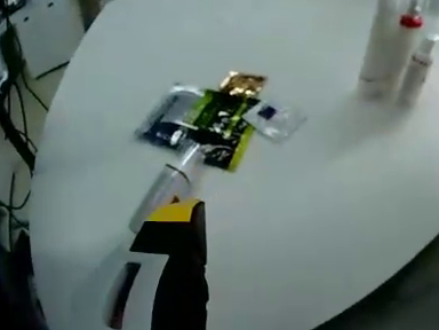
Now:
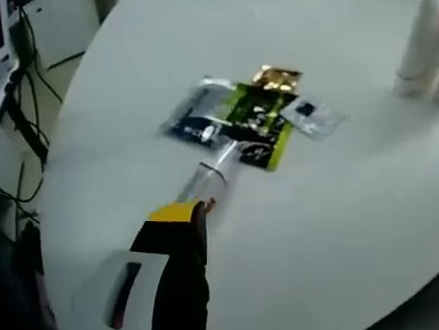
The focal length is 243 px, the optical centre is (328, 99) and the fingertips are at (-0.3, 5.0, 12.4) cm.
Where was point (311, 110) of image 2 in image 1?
[272, 113]
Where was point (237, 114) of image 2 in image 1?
[203, 118]
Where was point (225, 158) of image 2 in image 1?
[189, 160]
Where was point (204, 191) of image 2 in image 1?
[168, 190]
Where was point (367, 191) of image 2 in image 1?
[325, 191]
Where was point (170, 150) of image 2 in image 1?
[143, 154]
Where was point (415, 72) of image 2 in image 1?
[378, 74]
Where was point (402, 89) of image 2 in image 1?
[365, 91]
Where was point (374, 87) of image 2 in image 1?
[337, 90]
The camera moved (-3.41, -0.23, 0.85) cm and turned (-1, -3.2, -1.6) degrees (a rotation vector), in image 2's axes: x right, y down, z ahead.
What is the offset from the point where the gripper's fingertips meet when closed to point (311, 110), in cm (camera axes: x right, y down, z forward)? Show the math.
Match in image 1: (272, 113)
Lens distortion: small
Without the rotation = (272, 113) rotated by (1, 3.2, 1.6) degrees = (286, 107)
Shift in x = 286 - 311 = -25 px
Pixels from centre = 286 - 328 = -42 px
Depth = (focal length × move right - pixels from centre × move ahead) / shift = (243 × (-3.41) - (-42) × 0.85) / (-25) = (-828.63 - (-35.7)) / (-25) = -792.93 / (-25) = 31.7 cm
Right of the camera = (x - centre x) × depth / focal length = (311 - 328) × 31.7 / 243 = -2.2 cm
Down from the camera = (y - centre y) × depth / focal length = (110 - 99) × 31.7 / 243 = 1.4 cm
From the fingertips = (right, down, depth) - fingertips = (-2.2, 1.4, 31.7) - (-0.3, 5.0, 12.4) = (-1.9, -3.6, 19.3) cm
Would closing now pinch that exact spot? no
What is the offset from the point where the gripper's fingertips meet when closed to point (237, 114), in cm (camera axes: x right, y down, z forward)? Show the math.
Match in image 1: (203, 118)
Lens distortion: too large to triangulate
Depth by eye ≈ 28.8 cm
Right of the camera ≈ -11.5 cm
Down from the camera ≈ 1.8 cm
From the fingertips = (right, down, depth) - fingertips = (-11.5, 1.8, 28.8) - (-0.3, 5.0, 12.4) = (-11.2, -3.2, 16.4) cm
Would closing now pinch that exact spot? no
